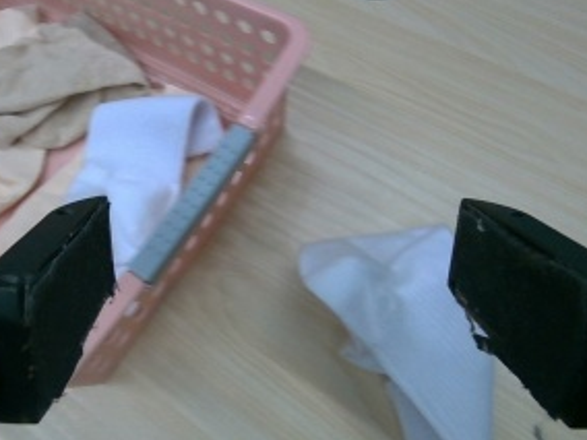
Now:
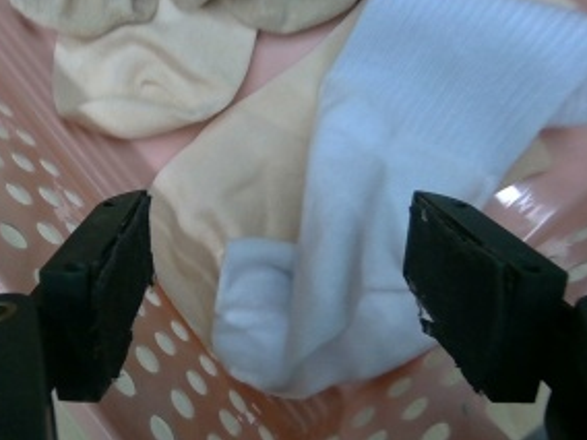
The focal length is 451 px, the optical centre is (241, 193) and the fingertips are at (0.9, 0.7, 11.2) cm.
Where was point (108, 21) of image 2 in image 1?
out of view
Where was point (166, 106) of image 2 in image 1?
out of view
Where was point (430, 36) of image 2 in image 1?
[122, 124]
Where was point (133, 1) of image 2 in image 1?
out of view
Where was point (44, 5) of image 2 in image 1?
out of view
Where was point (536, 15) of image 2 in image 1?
[162, 101]
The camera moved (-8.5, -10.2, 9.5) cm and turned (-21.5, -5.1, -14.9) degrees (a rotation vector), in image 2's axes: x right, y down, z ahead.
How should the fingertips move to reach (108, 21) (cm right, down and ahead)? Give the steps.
In image 1: out of view, so can't triangulate
Depth: about 17.5 cm
Right of the camera = (x - centre x) * depth / focal length = (108 - 241) * 17.5 / 451 = -5.2 cm
Down from the camera = (y - centre y) * depth / focal length = (21 - 193) * 17.5 / 451 = -6.7 cm
Offset = (right, down, depth) - fingertips = (-5.2, -6.7, 17.5) - (0.9, 0.7, 11.2) = (-6.1, -7.4, 6.3) cm
Would closing now pinch that exact spot? no
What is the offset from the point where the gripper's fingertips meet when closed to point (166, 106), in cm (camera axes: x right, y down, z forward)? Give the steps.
In image 1: out of view, so can't triangulate
Depth: about 17.2 cm
Right of the camera = (x - centre x) * depth / focal length = (166 - 241) * 17.2 / 451 = -2.9 cm
Down from the camera = (y - centre y) * depth / focal length = (106 - 193) * 17.2 / 451 = -3.3 cm
Offset = (right, down, depth) - fingertips = (-2.9, -3.3, 17.2) - (0.9, 0.7, 11.2) = (-3.8, -4.0, 6.0) cm
Would closing now pinch that exact spot? no
